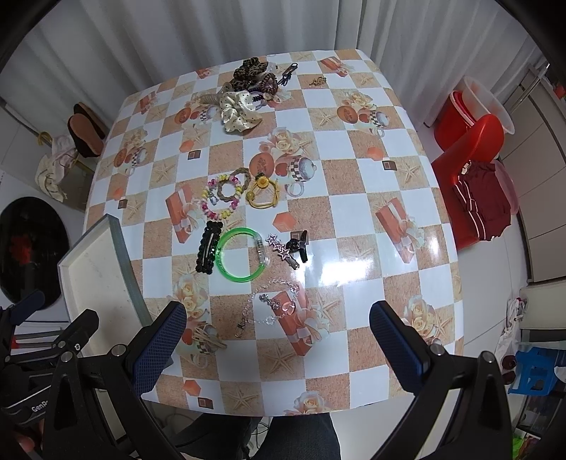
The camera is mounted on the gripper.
greater camera distance (point [238, 233], point [400, 334])	point [238, 233]
d(point [286, 138], point [400, 334])	358 mm
point [229, 119] camera distance	340 mm
spatial distance point [229, 119] to point [248, 63]	169 mm
